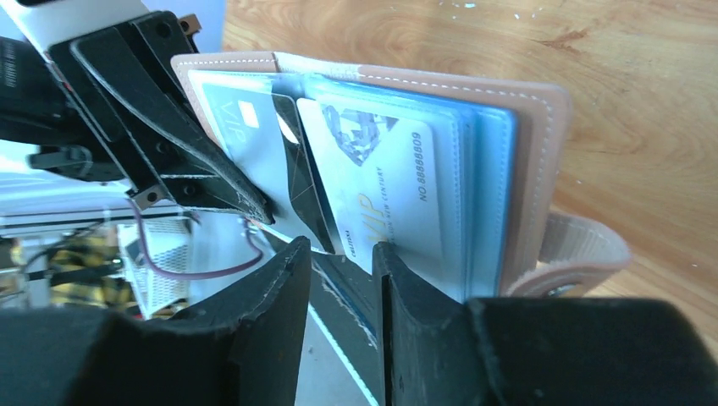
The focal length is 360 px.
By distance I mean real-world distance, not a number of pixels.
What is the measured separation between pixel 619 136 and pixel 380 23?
21.2 cm

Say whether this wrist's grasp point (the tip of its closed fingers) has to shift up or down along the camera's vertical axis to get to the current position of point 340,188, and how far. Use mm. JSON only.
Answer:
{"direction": "up", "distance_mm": 23}

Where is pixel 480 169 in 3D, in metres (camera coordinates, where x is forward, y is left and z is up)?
(0.100, -0.034, 0.009)

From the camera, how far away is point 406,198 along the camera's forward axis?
12.0 cm

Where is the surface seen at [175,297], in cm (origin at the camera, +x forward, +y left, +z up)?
(93.5, 46.5, -25.0)

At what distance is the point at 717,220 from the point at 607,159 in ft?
0.164

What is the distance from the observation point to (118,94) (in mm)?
175

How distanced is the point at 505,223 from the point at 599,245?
26mm

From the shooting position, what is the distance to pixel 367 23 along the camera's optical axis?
32.8 cm

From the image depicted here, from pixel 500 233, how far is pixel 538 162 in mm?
24

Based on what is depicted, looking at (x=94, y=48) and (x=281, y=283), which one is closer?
(x=281, y=283)

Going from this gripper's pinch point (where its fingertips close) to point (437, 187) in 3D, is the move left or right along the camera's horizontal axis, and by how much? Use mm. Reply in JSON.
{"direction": "right", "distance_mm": 31}

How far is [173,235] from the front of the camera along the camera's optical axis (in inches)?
33.81

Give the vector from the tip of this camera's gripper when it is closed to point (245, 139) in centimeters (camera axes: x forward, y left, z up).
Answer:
(1.2, 4.3, 4.5)

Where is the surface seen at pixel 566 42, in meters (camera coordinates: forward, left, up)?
(0.197, -0.116, 0.087)

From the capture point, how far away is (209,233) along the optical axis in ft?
2.512

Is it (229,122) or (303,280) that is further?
(229,122)

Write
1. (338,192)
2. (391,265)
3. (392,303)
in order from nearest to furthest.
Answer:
(392,303), (391,265), (338,192)

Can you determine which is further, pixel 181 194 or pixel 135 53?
pixel 181 194

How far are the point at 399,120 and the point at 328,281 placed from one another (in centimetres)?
31.6

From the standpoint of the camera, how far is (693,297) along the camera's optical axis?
0.162 meters

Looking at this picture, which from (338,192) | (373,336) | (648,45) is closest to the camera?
(338,192)

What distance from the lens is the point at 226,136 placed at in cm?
16.8

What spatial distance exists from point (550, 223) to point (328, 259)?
310mm

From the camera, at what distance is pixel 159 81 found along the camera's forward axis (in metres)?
0.189

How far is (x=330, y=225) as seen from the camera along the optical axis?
0.158 m

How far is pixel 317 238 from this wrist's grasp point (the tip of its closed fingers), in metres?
0.024
